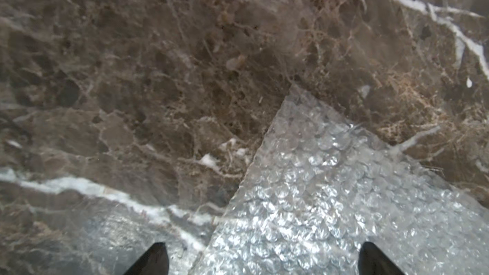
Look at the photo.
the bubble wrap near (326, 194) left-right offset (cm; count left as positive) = -4.2
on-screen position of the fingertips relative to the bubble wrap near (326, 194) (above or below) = below
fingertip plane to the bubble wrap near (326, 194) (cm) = 5.4
